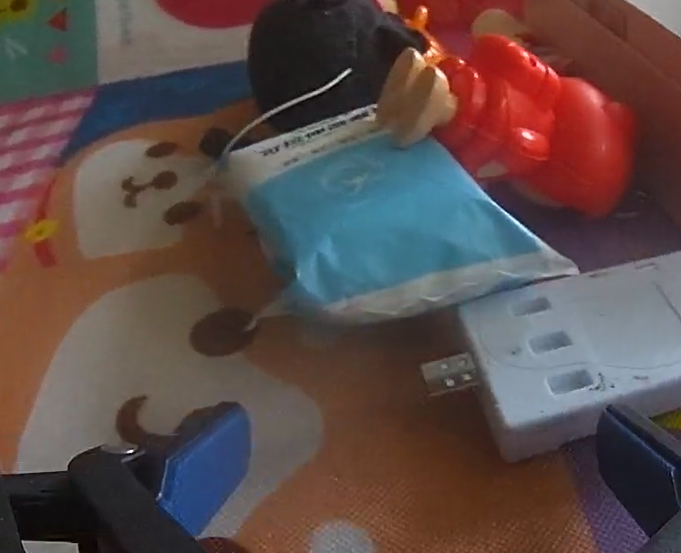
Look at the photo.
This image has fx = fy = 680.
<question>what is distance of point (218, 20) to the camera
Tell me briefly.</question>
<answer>Estimated at 41.8 centimetres.</answer>
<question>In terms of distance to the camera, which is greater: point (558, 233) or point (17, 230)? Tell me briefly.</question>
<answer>Looks like point (17, 230).</answer>
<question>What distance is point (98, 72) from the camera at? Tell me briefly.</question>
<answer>41.8 centimetres or so.</answer>
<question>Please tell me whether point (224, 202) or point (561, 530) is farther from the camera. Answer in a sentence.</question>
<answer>Point (224, 202) is the farther one.</answer>
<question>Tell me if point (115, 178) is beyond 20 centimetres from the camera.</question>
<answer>Yep</answer>
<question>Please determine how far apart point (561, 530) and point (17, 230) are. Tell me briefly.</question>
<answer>approx 26.3 centimetres</answer>
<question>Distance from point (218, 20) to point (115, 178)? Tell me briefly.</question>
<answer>Just about 15.8 centimetres.</answer>
